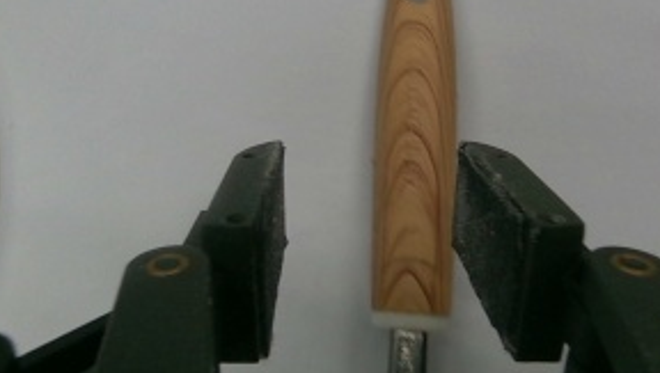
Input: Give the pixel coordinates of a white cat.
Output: can't see any white cat
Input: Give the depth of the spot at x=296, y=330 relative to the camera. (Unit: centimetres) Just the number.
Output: 15.1
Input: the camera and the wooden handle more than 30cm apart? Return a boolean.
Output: false
